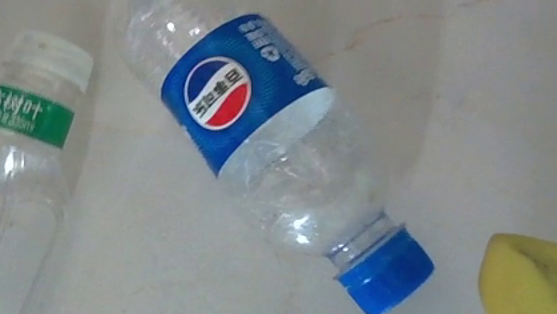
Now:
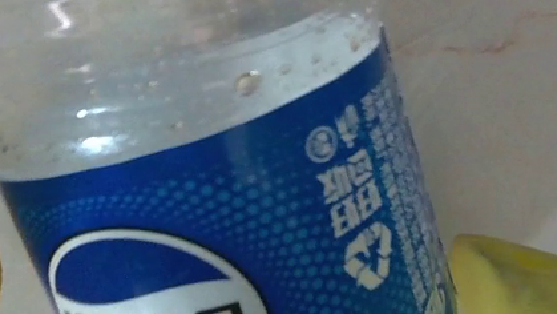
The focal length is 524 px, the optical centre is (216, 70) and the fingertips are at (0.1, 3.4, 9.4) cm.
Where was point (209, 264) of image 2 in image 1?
[223, 60]
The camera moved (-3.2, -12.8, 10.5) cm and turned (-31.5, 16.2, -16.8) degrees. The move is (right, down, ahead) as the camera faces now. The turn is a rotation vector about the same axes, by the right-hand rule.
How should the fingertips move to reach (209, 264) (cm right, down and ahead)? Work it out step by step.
Match in image 1: (223, 60)
Lens distortion: small
With the camera's turn undone = (223, 60) rotated by (31.5, -16.2, 16.8) degrees = (110, -292)
Parallax in y = -292 - 264 = -556 px
Pixels from centre = -292 - 70 = -362 px
Depth = (focal length * move down - pixels from centre * move ahead) / parallax = (524 * (-12.8) - (-362) * 10.5) / (-556) = (-6707.2 - (-3801)) / (-556) = -2906.2 / (-556) = 5.2 cm
Right of the camera = (x - centre x) * depth / focal length = (209 - 216) * 5.2 / 524 = -0.1 cm
Down from the camera = (y - centre y) * depth / focal length = (264 - 70) * 5.2 / 524 = 1.9 cm
From the fingertips = (right, down, depth) - fingertips = (-0.1, 1.9, 5.2) - (0.1, 3.4, 9.4) = (-0.2, -1.5, -4.2) cm
Would closing now pinch that exact spot? no
